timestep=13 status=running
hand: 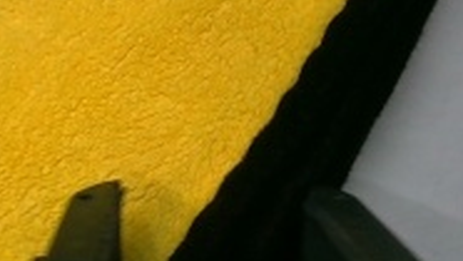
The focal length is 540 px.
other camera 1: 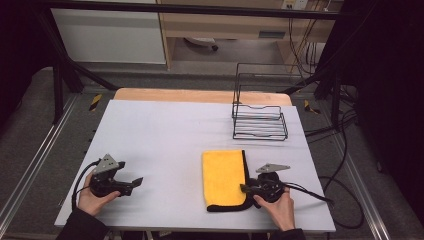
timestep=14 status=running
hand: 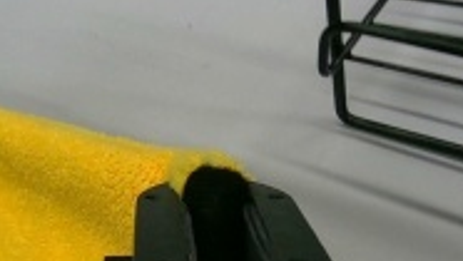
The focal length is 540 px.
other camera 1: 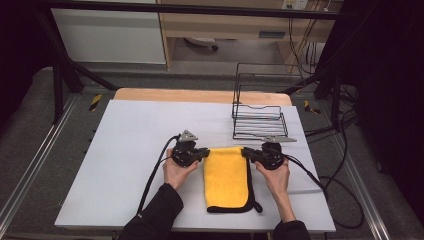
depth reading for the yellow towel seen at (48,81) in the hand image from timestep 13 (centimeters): 13.0
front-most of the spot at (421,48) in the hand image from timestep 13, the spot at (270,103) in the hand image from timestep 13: spot at (270,103) in the hand image from timestep 13
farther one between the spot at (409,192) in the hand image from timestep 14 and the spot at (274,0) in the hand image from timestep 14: spot at (274,0) in the hand image from timestep 14
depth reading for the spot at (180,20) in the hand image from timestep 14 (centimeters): 28.2
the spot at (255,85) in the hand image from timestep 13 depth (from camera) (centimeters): 10.6
